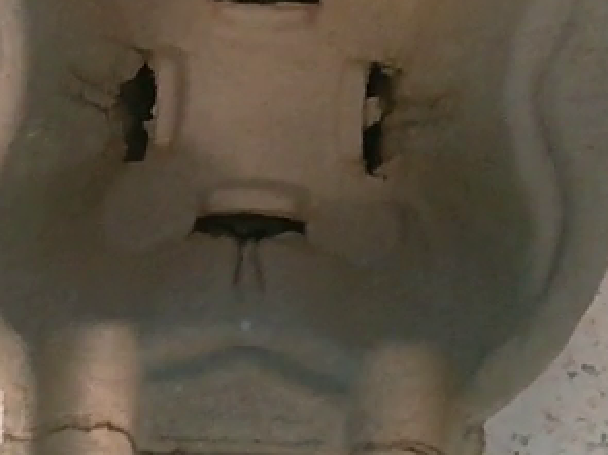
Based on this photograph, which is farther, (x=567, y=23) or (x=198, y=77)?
(x=198, y=77)

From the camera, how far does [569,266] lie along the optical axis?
123 millimetres

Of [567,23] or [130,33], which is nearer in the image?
[567,23]

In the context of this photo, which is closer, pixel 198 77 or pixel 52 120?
pixel 52 120

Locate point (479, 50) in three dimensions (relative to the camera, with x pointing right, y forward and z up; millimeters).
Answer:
(29, 135, 29)

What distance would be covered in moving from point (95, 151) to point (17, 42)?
0.030m

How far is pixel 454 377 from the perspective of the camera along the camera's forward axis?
0.126 metres

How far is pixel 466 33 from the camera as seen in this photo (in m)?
0.137

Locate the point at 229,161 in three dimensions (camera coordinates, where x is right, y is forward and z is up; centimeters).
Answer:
(-1.5, 15.6, 1.3)

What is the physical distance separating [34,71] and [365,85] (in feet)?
0.221

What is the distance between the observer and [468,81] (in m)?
0.138

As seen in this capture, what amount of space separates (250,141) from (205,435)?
0.192 ft

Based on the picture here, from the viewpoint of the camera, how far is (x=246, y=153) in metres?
0.156

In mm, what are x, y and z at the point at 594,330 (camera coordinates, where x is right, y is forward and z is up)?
(80, 233, -28)

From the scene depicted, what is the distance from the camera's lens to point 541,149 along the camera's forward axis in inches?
4.84

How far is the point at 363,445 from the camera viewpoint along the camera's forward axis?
4.97 inches

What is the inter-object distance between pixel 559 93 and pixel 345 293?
4.6cm

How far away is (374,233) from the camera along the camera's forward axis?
0.150m

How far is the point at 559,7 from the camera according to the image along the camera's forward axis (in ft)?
0.399

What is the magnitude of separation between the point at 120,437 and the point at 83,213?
0.130ft

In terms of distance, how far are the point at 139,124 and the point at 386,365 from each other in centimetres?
6.6
